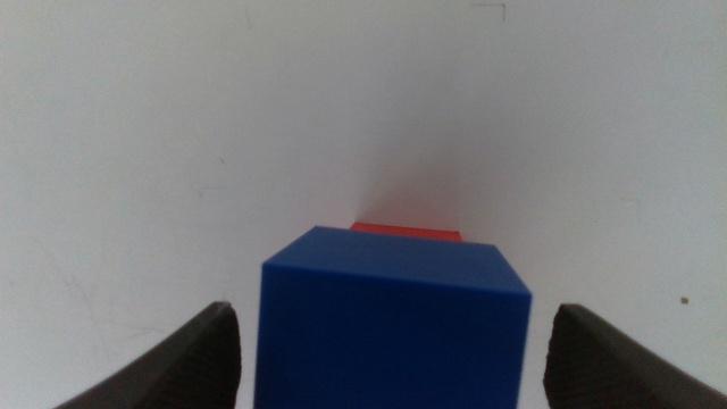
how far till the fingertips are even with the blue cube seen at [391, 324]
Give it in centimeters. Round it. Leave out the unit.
2
